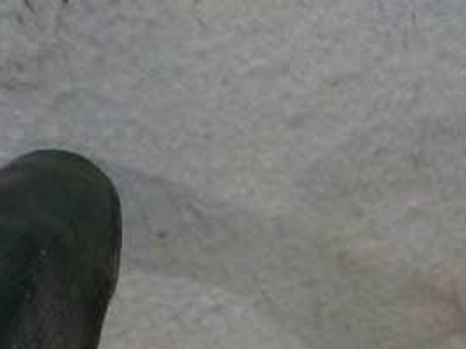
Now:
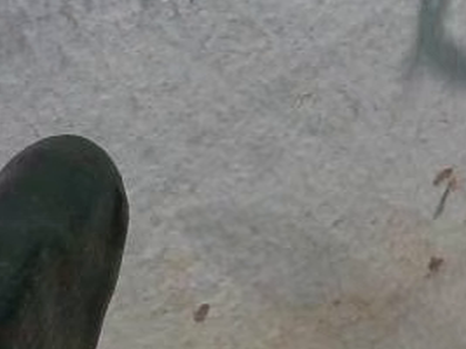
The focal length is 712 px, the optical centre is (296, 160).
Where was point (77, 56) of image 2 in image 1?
out of view
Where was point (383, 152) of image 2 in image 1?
out of view
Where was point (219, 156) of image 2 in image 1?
out of view
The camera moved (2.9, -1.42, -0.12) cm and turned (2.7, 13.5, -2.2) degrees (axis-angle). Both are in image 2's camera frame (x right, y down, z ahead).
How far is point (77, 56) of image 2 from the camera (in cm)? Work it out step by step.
Same point in image 1: out of view, so can't triangulate
Depth by eye: about 11.0 cm
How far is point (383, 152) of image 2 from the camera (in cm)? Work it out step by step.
Same point in image 1: out of view, so can't triangulate
Depth by eye: about 15.4 cm
